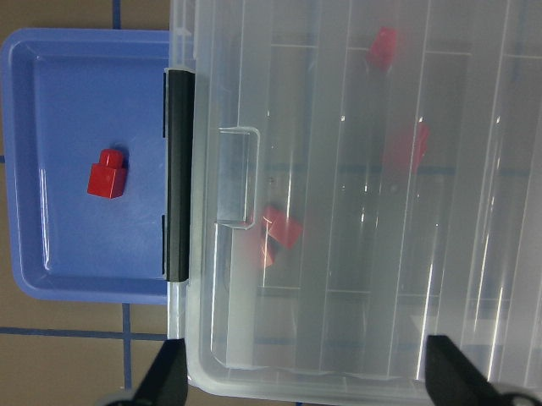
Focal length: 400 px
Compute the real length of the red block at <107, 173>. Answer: 6.0 cm
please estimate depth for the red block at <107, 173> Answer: 49.2 cm
